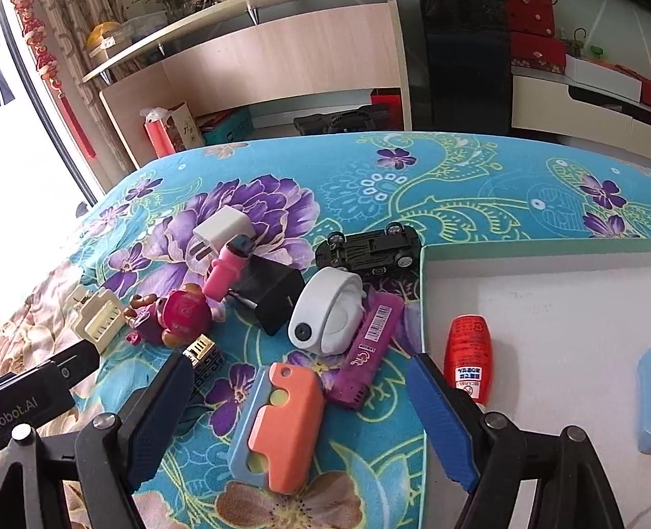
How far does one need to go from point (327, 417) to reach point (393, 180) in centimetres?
22.7

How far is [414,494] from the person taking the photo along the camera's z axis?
0.120 meters

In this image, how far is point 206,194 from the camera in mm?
358

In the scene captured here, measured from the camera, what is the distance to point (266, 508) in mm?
124

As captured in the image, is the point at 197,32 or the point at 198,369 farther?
the point at 197,32

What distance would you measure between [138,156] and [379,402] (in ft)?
5.043

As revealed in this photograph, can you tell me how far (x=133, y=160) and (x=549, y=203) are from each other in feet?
5.133

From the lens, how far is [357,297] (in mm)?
204

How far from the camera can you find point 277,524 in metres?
0.117

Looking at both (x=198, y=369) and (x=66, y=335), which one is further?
(x=66, y=335)

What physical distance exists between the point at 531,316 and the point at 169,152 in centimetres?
147.9

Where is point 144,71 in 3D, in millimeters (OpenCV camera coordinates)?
(-885, -994, 1168)

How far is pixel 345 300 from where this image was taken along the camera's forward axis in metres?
0.203

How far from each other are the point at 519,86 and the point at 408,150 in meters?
1.042

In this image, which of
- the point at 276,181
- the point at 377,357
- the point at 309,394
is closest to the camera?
the point at 309,394

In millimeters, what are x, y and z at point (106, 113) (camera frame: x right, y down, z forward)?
(-1017, -733, 1093)

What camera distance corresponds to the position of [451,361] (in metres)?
0.151

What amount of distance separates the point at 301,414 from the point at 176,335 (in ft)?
0.349

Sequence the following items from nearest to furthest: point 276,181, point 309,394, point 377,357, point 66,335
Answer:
point 309,394
point 377,357
point 66,335
point 276,181

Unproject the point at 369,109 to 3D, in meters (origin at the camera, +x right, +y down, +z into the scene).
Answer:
(0.199, -0.671, 1.236)

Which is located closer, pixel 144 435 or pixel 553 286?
pixel 144 435

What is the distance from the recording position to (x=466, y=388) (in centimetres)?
13.5

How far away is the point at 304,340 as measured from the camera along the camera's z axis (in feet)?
0.530
